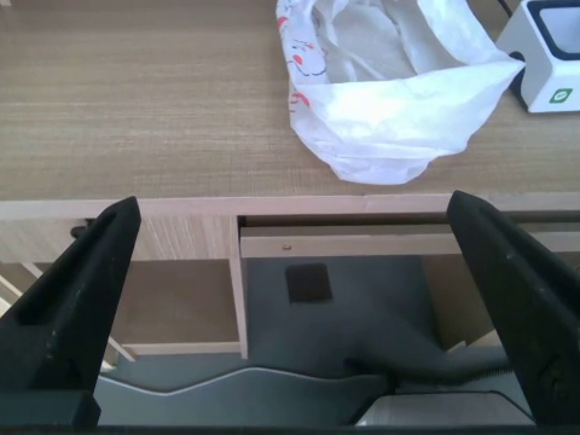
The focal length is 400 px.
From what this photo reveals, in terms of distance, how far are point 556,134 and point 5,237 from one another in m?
0.600

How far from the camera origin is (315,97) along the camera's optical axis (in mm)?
327

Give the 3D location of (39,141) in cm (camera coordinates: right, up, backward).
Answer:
(-25.1, 7.6, -37.8)

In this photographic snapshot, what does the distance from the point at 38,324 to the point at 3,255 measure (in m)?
0.461

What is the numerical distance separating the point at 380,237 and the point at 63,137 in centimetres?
36.3

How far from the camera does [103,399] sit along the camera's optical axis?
0.876 meters

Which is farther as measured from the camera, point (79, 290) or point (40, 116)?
point (40, 116)

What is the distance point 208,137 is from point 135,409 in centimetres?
75.4

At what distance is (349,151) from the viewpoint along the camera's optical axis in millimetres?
350

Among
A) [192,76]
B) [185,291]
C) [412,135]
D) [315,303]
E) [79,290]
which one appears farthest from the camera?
[315,303]

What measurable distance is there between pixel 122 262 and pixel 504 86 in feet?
1.205

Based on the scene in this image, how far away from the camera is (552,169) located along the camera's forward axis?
41.4 cm

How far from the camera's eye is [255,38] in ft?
1.636

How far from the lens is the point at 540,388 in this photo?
9.0 cm

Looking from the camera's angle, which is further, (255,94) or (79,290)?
(255,94)

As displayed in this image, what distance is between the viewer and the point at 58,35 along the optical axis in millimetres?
474

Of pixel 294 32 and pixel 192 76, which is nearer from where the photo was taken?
pixel 294 32

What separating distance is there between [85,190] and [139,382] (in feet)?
2.339

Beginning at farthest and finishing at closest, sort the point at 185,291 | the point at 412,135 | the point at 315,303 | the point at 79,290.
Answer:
the point at 315,303
the point at 185,291
the point at 412,135
the point at 79,290

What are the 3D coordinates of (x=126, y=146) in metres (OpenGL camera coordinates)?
(-0.162, 0.070, -0.382)

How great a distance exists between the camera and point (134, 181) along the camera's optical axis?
36.0cm

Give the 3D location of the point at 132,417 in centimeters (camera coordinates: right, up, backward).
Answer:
(-35.9, -45.7, -86.6)

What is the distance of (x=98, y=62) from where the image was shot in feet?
1.483
